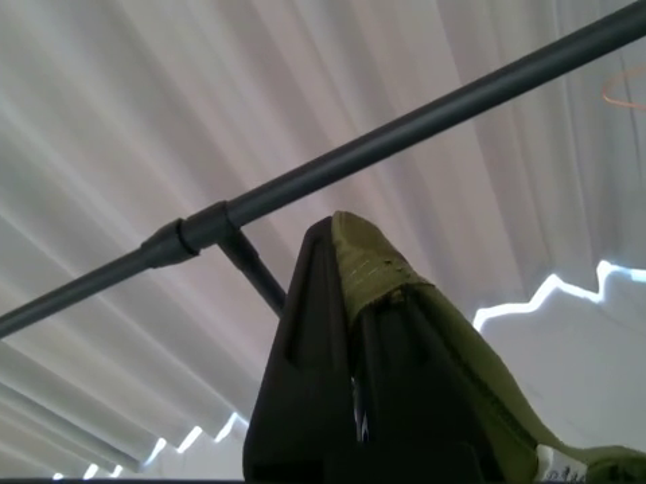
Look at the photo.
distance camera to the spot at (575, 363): 50.9 in
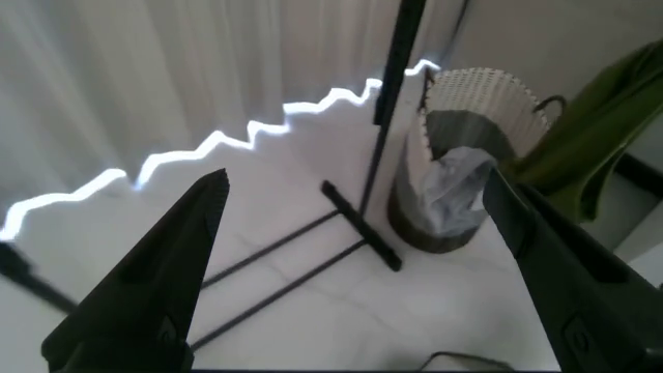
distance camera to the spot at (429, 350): 36.8 in
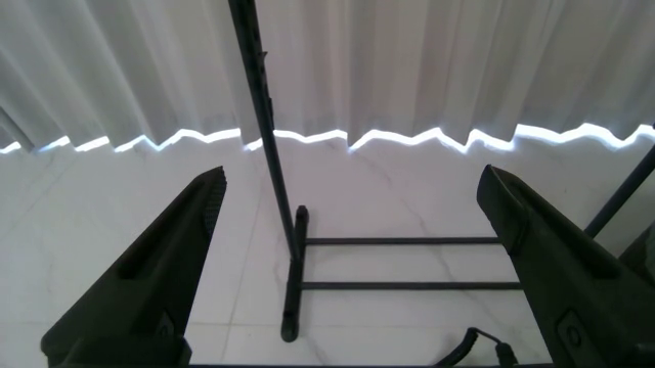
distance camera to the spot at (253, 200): 45.5 in
